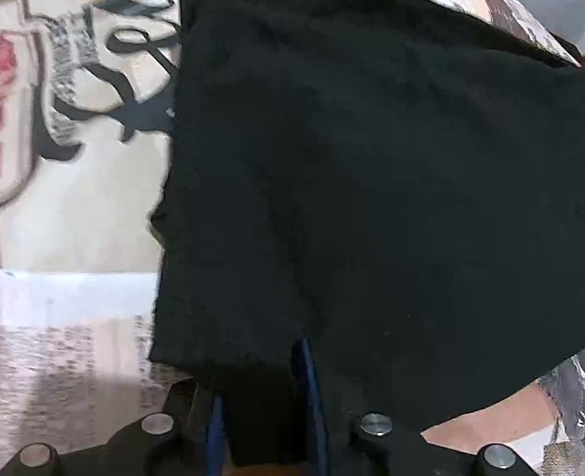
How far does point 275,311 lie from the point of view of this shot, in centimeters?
12.6
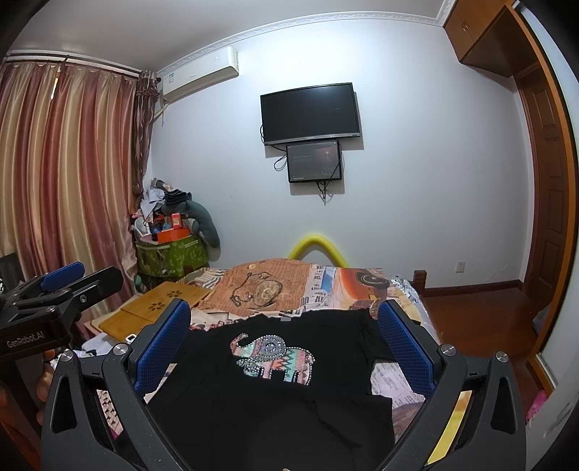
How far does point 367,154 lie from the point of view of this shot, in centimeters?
146.7
